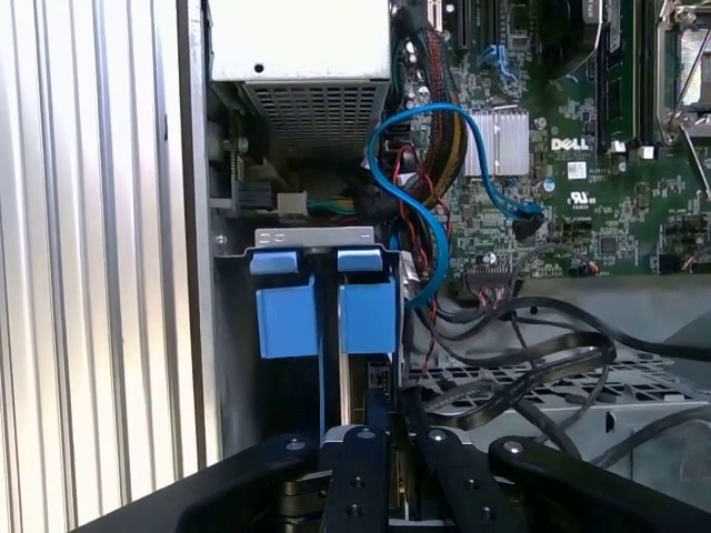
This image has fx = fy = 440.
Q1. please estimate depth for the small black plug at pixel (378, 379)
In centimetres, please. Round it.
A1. roughly 17 cm

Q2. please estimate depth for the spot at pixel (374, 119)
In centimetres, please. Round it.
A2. roughly 20 cm

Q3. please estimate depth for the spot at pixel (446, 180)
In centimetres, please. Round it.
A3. roughly 24 cm

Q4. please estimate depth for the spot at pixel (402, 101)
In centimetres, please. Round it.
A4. roughly 28 cm

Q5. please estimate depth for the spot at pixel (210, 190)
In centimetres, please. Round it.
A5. roughly 15 cm

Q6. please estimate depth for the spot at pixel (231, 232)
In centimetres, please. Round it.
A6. roughly 17 cm

